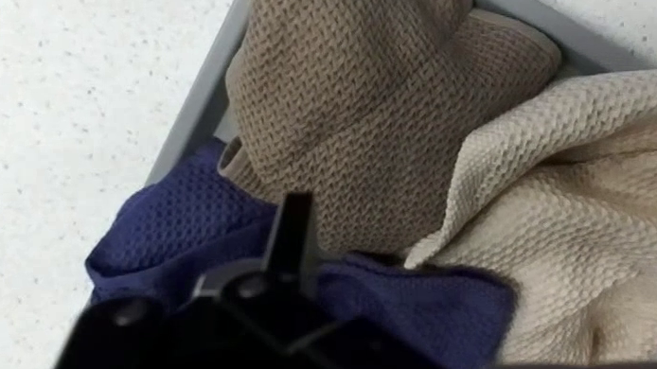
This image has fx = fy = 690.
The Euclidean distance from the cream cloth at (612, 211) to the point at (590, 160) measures 3.5 cm.
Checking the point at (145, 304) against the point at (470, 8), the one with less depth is the point at (145, 304).
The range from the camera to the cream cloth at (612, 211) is 32.8 cm.
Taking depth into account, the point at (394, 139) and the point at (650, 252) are 13.7 cm apart.
